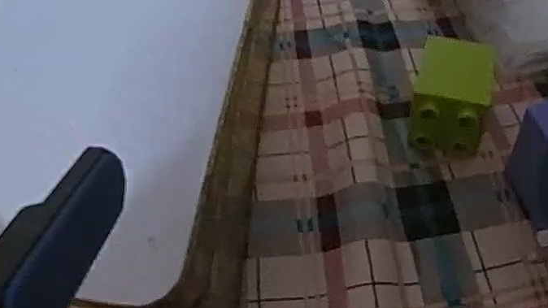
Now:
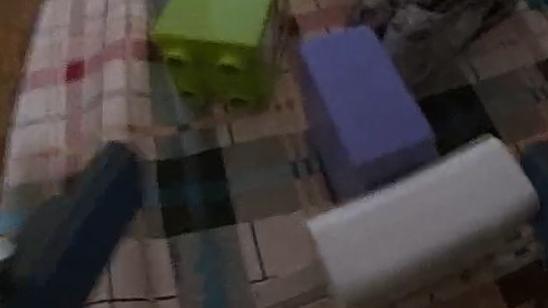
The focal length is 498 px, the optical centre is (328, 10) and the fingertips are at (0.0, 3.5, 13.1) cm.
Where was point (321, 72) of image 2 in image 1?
[547, 128]
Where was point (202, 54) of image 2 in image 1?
[446, 109]
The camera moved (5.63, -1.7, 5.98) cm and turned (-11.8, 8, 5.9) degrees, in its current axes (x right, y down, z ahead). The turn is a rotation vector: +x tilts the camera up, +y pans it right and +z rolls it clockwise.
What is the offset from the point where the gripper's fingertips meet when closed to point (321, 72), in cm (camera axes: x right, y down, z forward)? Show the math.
Same point in image 1: (547, 128)
Lens distortion: too large to triangulate
Depth by eye: about 11.6 cm
Right of the camera = (x - centre x) * depth / focal length = (321 - 328) * 11.6 / 498 = -0.2 cm
Down from the camera = (y - centre y) * depth / focal length = (72 - 10) * 11.6 / 498 = 1.4 cm
Offset = (right, down, depth) - fingertips = (-0.2, 1.4, 11.6) - (0.0, 3.5, 13.1) = (-0.2, -2.1, -1.5) cm
Between the fingers? no
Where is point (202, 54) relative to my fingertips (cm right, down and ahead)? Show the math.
Same point in image 1: (446, 109)
Lens distortion: small
With the camera's turn undone = (446, 109) rotated by (11.8, -8, -5.9) degrees = (377, -4)
Disparity in x = 377 - 202 = 175 px
Pixels from centre = 377 - 328 = 49 px
Depth = (focal length * move right - pixels from centre * move ahead) / disparity = (498 * 5.63 - 49 * 5.98) / 175 = (2803.74 - 293.02) / 175 = 2510.72 / 175 = 14.3 cm
Right of the camera = (x - centre x) * depth / focal length = (202 - 328) * 14.3 / 498 = -3.6 cm
Down from the camera = (y - centre y) * depth / focal length = (54 - 10) * 14.3 / 498 = 1.3 cm
Offset = (right, down, depth) - fingertips = (-3.6, 1.3, 14.3) - (0.0, 3.5, 13.1) = (-3.6, -2.2, 1.2) cm
Between the fingers? no
